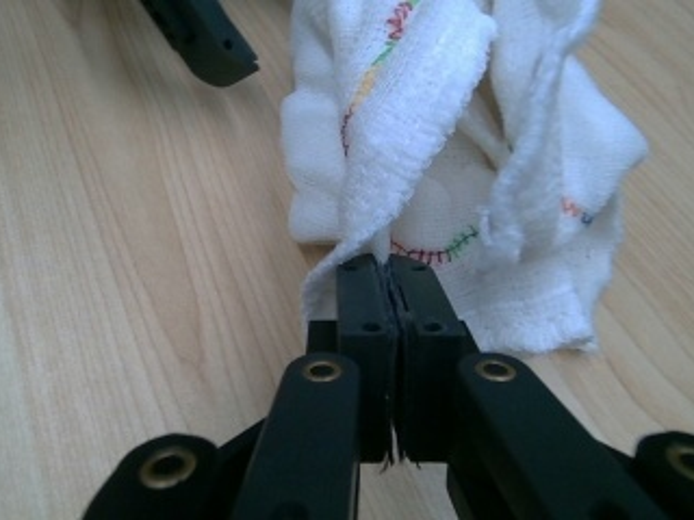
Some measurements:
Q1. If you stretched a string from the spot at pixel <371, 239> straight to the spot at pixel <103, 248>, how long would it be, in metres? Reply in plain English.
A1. The distance is about 0.082 m.

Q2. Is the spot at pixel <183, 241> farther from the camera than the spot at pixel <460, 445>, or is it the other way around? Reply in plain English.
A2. I think the spot at pixel <183, 241>.

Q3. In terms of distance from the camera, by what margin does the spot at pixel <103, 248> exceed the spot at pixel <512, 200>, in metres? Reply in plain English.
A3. It's 0.033 m farther away.

